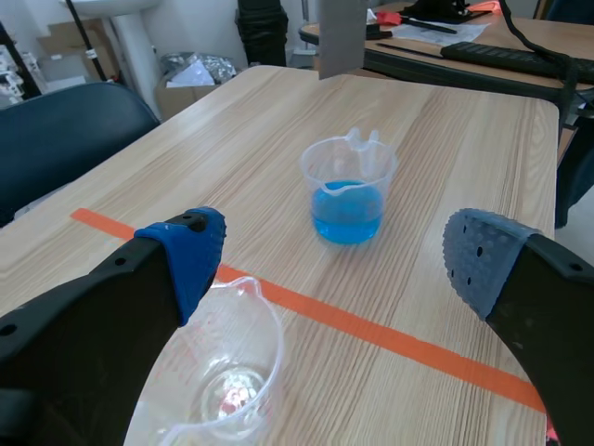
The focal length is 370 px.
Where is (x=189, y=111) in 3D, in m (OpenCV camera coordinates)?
(-0.206, -0.221, 0.679)

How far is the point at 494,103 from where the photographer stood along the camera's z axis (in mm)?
614

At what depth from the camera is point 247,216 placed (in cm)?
44.3

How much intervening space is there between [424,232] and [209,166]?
31.5cm

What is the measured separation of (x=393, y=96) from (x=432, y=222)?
34.4 cm

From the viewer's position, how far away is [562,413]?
0.269 feet

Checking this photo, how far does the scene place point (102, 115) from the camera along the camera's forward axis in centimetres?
62.7

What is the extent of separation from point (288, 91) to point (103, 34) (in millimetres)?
2177

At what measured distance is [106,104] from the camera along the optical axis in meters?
0.63

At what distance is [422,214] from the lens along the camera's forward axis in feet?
1.39

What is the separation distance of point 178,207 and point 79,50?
7.523 feet

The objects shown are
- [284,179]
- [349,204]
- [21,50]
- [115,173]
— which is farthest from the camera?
[21,50]

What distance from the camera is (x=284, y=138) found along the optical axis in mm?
575

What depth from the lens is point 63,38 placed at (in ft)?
7.04

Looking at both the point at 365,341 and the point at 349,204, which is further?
the point at 349,204

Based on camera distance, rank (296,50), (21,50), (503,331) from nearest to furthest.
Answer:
1. (503,331)
2. (21,50)
3. (296,50)

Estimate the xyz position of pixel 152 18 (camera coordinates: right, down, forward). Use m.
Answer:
(-0.942, -1.352, 2.309)

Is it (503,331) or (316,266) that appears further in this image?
(316,266)

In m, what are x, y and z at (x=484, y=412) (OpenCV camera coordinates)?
(0.133, 0.132, 0.261)

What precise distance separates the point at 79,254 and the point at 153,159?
0.657 feet

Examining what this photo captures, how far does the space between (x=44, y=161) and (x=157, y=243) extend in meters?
0.61

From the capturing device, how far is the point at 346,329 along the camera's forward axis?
1.046 ft

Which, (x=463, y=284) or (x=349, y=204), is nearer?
(x=463, y=284)
